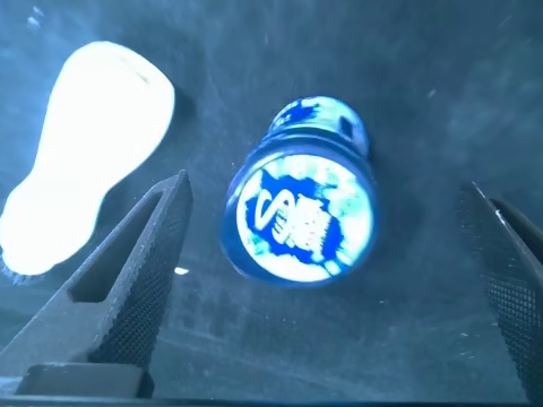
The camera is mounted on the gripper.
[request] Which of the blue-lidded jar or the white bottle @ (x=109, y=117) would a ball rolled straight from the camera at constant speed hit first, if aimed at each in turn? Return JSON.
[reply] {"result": "the blue-lidded jar"}
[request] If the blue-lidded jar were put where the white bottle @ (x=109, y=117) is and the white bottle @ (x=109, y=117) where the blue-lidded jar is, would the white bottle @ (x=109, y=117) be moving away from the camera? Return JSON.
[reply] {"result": "no"}
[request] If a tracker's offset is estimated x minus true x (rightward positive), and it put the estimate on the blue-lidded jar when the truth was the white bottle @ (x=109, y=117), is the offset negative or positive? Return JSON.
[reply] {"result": "positive"}
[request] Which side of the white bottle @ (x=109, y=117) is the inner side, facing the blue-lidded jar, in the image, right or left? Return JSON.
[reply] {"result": "right"}
